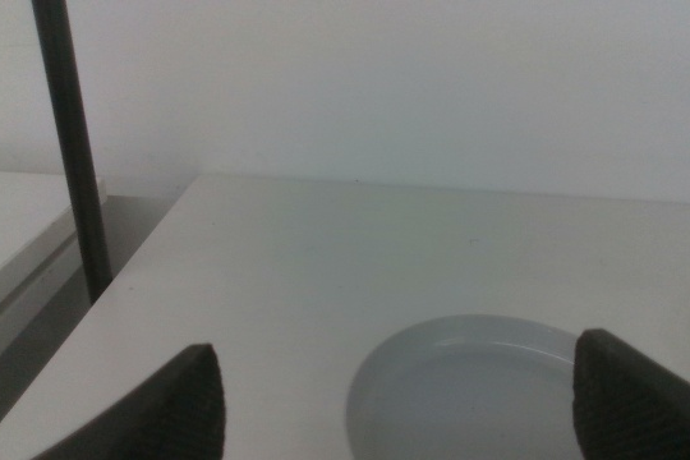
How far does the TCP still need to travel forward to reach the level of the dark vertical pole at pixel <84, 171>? 29.1 cm
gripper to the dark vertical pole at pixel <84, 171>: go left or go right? left
